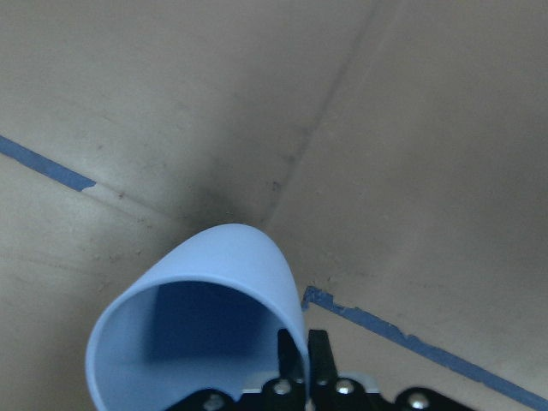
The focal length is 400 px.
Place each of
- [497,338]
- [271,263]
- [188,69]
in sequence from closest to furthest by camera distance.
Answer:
[271,263], [188,69], [497,338]

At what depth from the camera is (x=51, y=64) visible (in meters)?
0.24

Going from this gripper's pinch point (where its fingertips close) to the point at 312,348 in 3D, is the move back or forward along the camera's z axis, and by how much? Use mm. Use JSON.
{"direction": "back", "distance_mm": 20}

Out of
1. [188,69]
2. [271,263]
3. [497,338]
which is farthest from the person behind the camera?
[497,338]

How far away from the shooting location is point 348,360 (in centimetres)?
26.4

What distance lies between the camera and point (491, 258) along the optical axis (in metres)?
0.26

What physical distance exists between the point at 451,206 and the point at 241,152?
0.14m

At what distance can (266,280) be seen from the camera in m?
0.15

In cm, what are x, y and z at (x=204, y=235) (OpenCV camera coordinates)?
(-3.6, 1.5, 19.5)

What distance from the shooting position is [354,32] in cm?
23.9

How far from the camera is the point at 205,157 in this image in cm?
24.6

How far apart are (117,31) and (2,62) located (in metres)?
0.07

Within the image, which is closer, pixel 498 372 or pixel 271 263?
pixel 271 263

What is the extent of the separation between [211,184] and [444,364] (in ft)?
0.64

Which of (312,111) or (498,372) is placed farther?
(498,372)

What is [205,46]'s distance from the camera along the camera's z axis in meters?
0.24

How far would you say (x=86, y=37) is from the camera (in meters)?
0.23

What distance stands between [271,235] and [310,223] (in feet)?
0.08

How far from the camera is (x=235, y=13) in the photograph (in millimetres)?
236

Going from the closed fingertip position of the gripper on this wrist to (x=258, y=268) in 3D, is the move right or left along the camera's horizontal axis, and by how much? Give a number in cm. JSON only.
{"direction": "left", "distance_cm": 2.0}

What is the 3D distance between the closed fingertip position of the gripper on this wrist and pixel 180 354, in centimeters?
6.6

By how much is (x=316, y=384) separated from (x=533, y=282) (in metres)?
0.21

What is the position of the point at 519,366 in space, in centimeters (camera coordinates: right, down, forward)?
(16.5, 11.0, 26.9)

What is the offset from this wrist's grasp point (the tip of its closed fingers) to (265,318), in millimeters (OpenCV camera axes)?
(-19, 6, 65)

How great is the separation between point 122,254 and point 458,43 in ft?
0.81

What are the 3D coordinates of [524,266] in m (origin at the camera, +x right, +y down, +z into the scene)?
(0.162, 0.041, 0.260)

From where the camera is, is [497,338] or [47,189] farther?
[497,338]
